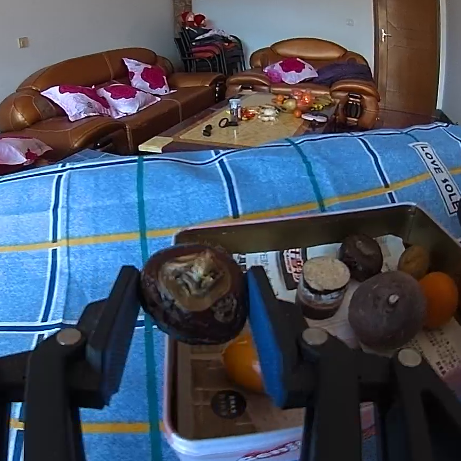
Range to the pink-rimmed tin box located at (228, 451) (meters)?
~0.098 meters.
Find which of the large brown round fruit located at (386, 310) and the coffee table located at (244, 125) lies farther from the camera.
The coffee table.
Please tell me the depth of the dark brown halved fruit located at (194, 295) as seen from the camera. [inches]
~4.1 inches.
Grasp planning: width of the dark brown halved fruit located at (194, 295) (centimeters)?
~3.7 centimeters.
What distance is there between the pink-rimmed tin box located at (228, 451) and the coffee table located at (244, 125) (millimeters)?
~1648 millimeters.
